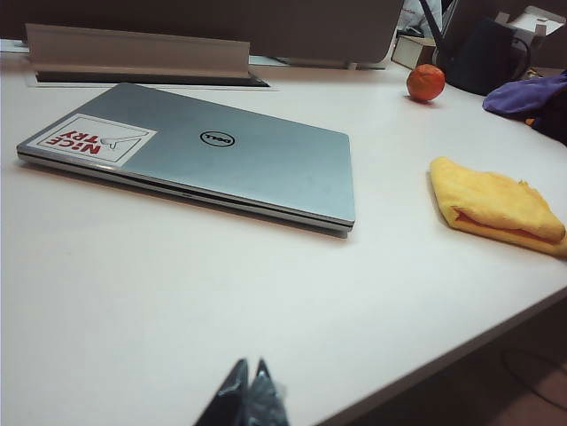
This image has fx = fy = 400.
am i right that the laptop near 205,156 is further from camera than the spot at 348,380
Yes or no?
yes
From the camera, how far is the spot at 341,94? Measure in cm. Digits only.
81.0
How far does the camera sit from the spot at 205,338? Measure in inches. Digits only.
10.4
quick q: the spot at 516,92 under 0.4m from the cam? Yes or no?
no
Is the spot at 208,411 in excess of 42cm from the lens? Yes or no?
no
